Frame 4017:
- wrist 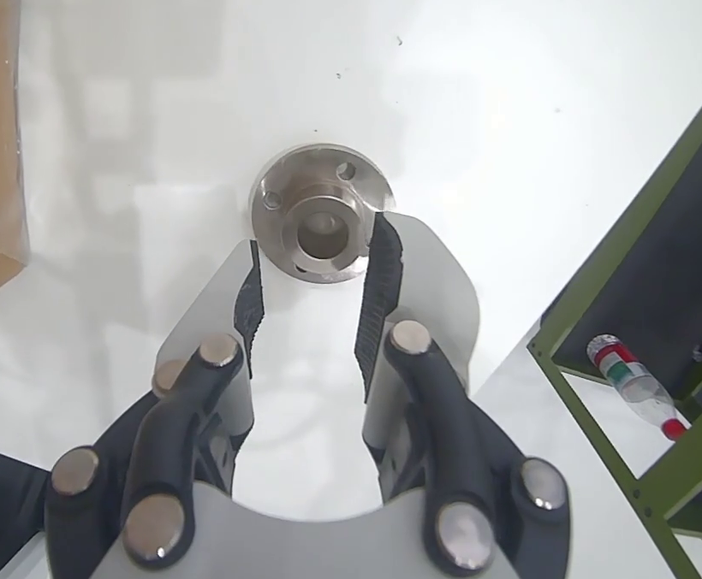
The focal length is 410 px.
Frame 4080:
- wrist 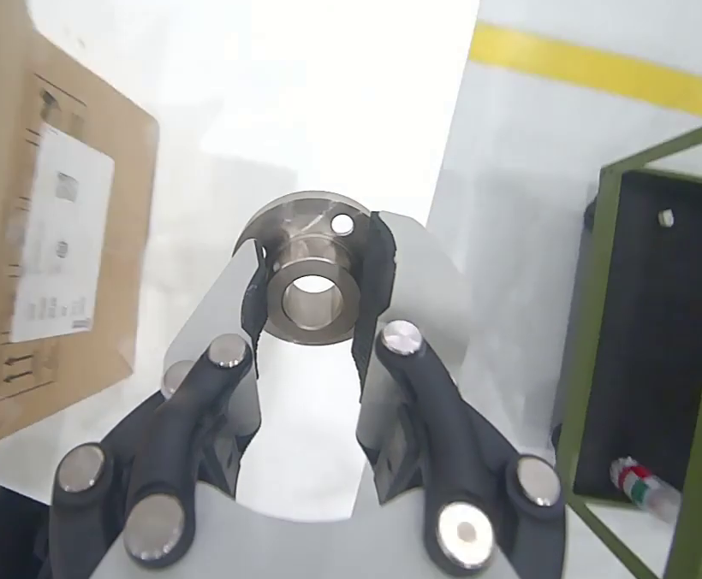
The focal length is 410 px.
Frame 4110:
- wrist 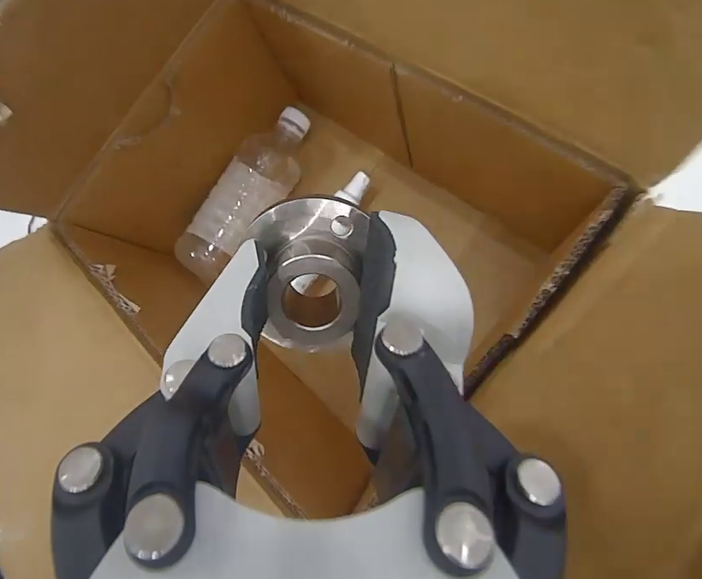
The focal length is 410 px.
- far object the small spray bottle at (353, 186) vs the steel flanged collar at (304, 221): The small spray bottle
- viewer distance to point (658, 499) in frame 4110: 0.145 meters
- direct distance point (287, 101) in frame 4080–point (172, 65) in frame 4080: 0.113 meters
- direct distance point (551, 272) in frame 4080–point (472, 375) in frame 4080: 0.301 meters
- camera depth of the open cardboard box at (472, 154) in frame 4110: 0.271 meters
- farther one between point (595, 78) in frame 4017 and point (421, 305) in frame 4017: Point (595, 78) in frame 4017
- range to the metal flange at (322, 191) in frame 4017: 0.143 meters
